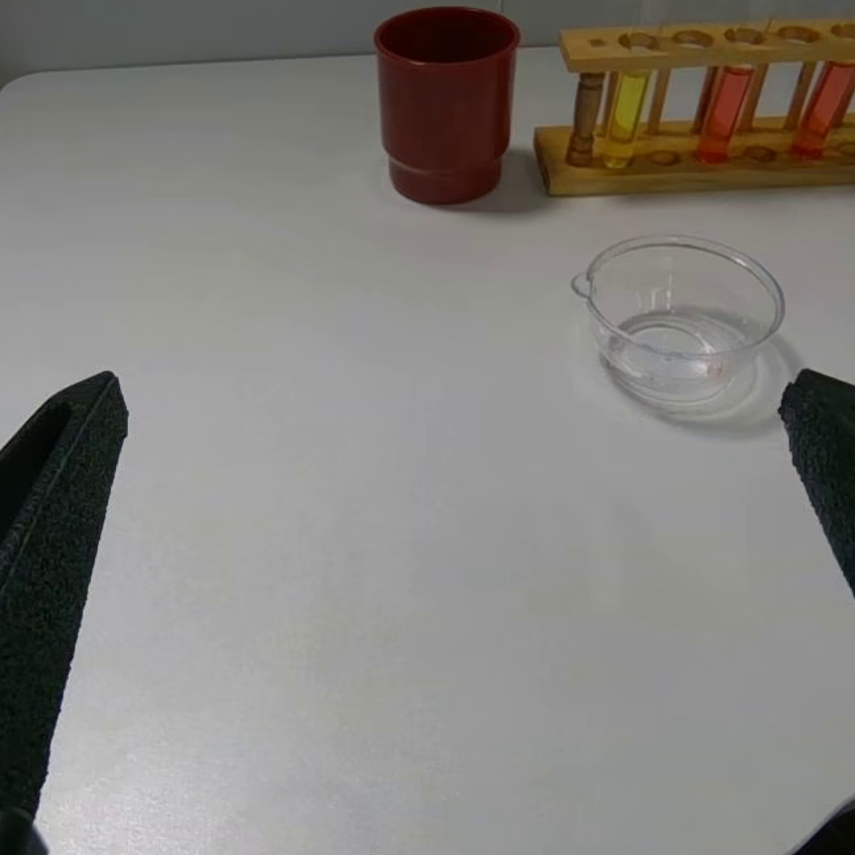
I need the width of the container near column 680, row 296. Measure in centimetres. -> 8.7 cm
